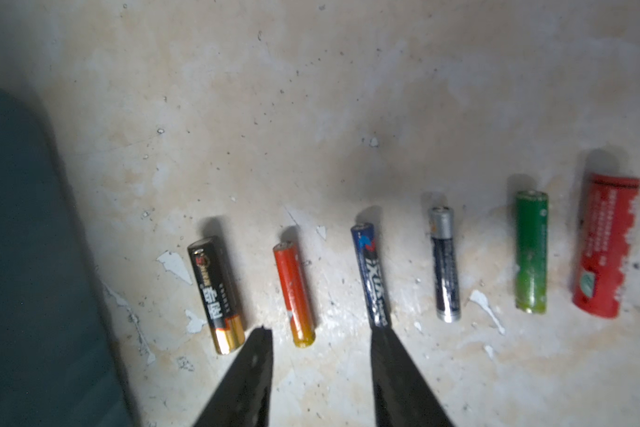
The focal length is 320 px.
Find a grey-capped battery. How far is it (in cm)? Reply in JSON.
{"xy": [440, 214], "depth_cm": 12.3}
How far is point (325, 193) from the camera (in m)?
0.14
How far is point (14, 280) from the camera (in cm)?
12.8
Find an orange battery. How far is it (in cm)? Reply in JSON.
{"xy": [287, 249], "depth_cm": 13.7}
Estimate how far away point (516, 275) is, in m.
0.12
